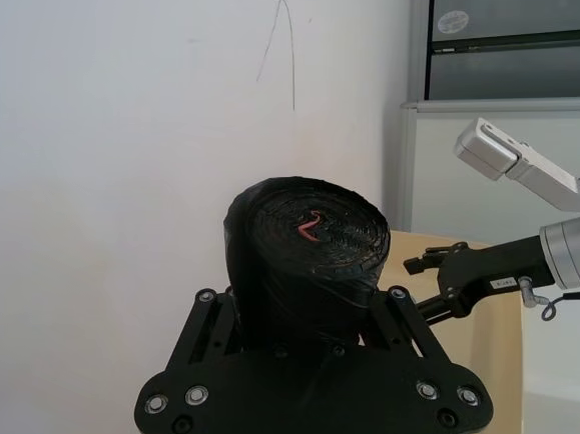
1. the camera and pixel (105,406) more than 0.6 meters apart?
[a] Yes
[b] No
[b] No
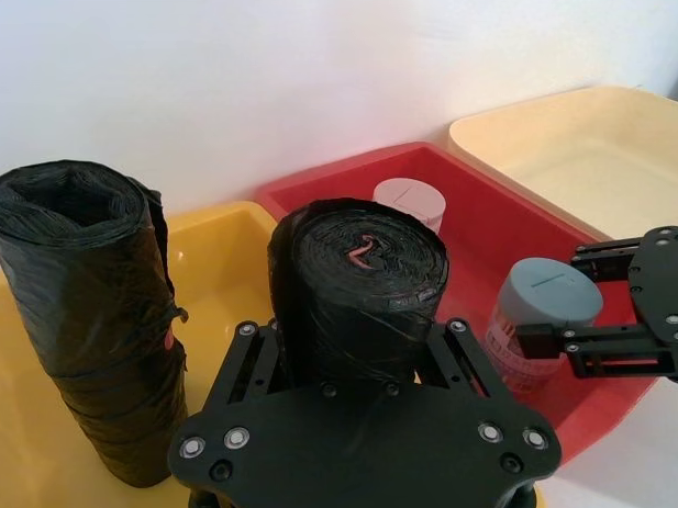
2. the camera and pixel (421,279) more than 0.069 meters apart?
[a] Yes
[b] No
[a] Yes
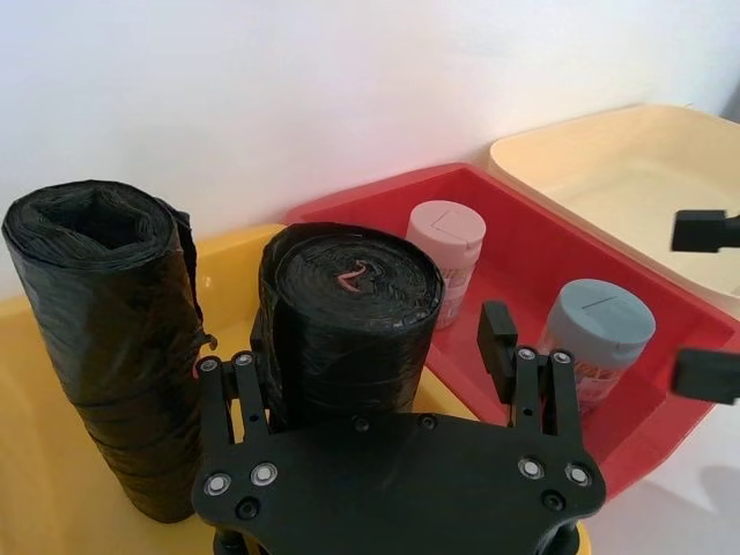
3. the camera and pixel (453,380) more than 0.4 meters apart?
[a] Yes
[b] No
[b] No
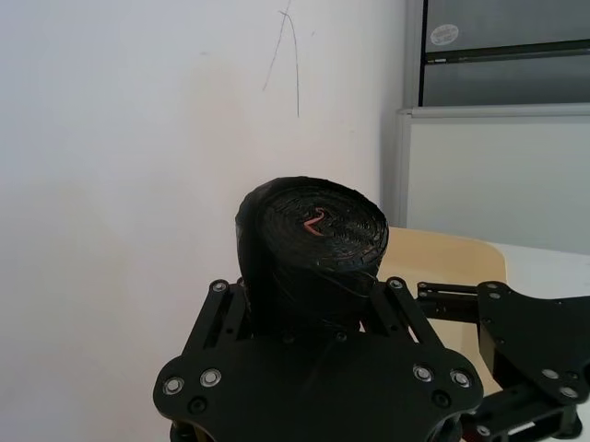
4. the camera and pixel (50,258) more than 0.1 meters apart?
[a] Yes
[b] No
[a] Yes
